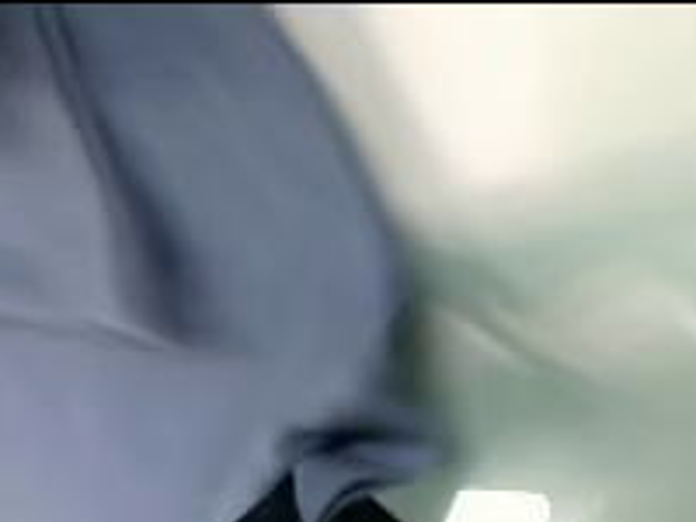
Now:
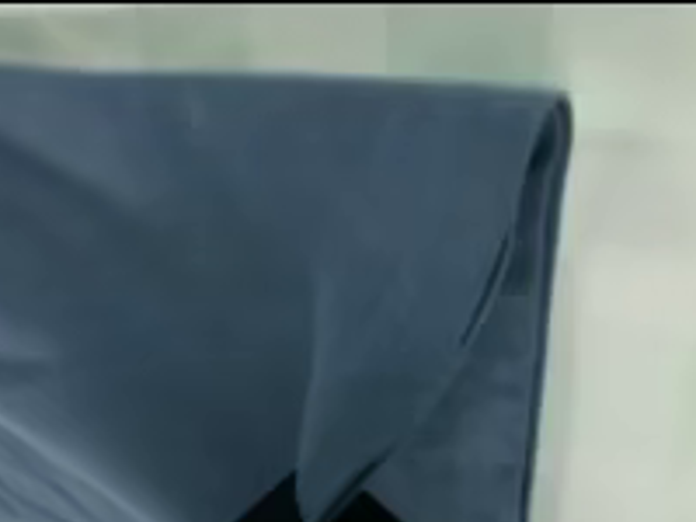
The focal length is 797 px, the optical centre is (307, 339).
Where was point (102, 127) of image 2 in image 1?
out of view
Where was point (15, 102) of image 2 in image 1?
out of view
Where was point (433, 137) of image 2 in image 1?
out of view
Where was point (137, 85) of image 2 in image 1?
out of view
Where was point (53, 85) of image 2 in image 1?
out of view
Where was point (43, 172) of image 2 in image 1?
out of view
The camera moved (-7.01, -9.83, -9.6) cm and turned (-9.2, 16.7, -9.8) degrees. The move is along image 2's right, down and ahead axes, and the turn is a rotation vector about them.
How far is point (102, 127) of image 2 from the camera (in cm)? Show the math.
Same point in image 1: out of view, so can't triangulate
Depth by eye ≈ 25.2 cm
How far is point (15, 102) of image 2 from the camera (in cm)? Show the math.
Same point in image 1: out of view, so can't triangulate
Depth by eye ≈ 26.5 cm
